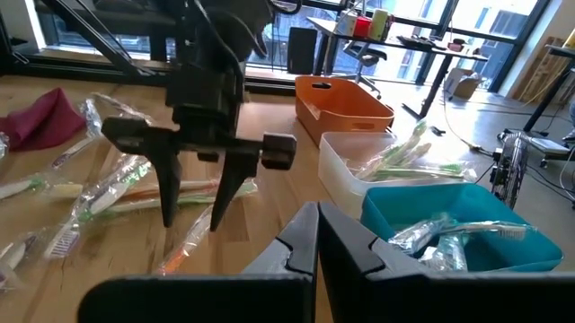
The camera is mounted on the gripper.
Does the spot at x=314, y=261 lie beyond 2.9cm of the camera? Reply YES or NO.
YES
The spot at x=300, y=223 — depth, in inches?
About 3.3in.
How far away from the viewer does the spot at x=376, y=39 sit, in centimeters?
The spot at x=376, y=39 sits about 227.3cm away.
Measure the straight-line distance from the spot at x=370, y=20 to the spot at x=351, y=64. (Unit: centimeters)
About 137.9cm, straight-line.
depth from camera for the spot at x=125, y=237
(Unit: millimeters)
Maybe 293mm.
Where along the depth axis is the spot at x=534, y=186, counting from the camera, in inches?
I'd say 95.3in.
